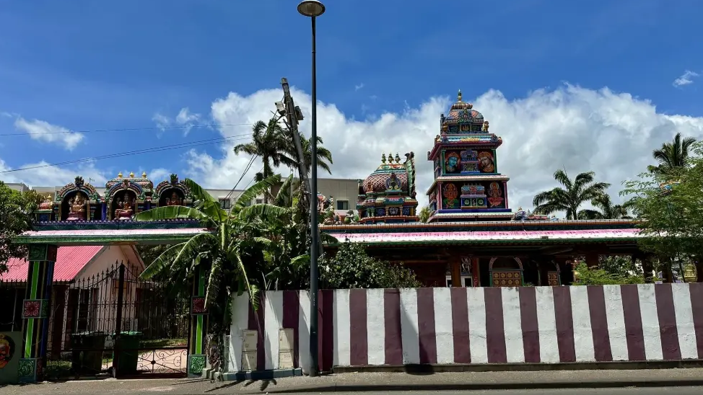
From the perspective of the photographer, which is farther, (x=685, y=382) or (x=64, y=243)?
(x=64, y=243)

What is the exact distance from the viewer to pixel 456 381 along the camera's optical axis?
1048 centimetres

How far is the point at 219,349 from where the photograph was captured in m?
11.8

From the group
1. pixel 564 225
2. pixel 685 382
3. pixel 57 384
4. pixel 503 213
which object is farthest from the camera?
pixel 503 213

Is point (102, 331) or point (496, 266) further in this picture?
point (496, 266)

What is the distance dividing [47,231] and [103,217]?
1383 millimetres

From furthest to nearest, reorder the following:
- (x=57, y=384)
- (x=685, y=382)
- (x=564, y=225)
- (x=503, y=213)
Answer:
(x=503, y=213)
(x=564, y=225)
(x=57, y=384)
(x=685, y=382)

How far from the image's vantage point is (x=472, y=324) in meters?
11.7

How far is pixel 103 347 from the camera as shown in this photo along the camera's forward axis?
14.2 m

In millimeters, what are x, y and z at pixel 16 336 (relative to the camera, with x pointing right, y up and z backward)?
(-8243, -3425, -12798)

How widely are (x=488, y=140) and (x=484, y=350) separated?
50.4 ft

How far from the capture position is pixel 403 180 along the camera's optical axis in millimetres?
25457

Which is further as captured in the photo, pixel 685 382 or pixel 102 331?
pixel 102 331

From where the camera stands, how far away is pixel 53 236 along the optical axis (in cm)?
1346

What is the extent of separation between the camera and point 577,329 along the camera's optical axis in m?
11.7

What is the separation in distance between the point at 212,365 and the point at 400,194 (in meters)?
14.8

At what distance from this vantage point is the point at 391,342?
1165cm

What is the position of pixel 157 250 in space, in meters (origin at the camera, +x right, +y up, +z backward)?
(-12.35, -3.38, -33.02)

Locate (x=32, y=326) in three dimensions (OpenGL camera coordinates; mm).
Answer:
(-7996, -3252, -13029)

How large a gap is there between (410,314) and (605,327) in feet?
14.6

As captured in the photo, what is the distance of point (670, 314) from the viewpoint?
1177cm

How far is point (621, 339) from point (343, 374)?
6.33 meters

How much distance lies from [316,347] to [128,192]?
24.4ft
